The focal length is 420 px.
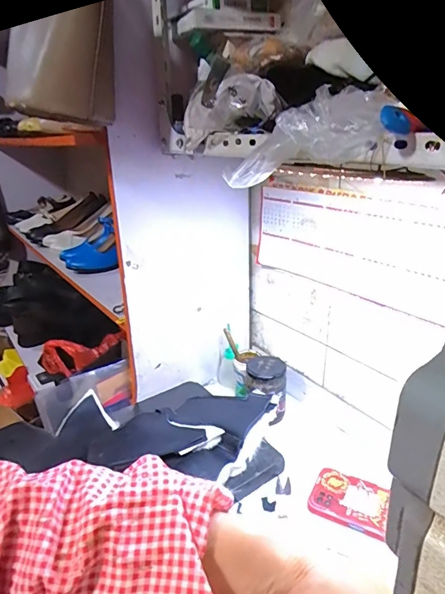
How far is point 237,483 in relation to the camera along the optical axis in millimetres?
567

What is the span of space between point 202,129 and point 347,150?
22.2 cm

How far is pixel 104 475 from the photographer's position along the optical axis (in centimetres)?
28.5

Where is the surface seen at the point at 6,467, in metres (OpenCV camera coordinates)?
(-0.144, 0.114, 0.281)

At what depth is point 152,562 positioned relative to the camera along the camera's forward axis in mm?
243

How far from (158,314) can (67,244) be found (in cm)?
52.3

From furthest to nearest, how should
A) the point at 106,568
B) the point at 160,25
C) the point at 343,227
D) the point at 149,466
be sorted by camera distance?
the point at 343,227 > the point at 160,25 > the point at 149,466 > the point at 106,568

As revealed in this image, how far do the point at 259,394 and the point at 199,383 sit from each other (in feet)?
0.60

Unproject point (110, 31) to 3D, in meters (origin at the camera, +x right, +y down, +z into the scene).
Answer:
(-0.119, -0.281, 0.445)

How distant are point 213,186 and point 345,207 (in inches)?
7.96

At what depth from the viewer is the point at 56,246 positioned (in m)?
1.14

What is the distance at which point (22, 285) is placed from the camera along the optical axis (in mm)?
1594

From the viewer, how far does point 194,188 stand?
629mm

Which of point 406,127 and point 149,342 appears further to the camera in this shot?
point 149,342

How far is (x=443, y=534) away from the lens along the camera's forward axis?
113mm

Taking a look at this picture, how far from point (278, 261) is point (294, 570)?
0.55 m

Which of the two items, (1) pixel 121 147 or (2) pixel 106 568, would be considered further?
(1) pixel 121 147

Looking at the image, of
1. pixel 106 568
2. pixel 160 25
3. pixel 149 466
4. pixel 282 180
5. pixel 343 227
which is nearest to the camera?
pixel 106 568

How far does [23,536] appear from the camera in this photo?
0.25m

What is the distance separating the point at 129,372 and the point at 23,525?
0.50 metres

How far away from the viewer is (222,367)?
32.07 inches

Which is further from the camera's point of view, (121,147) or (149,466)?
(121,147)

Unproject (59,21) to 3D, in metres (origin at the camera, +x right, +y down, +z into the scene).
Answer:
(-0.175, -0.296, 0.452)
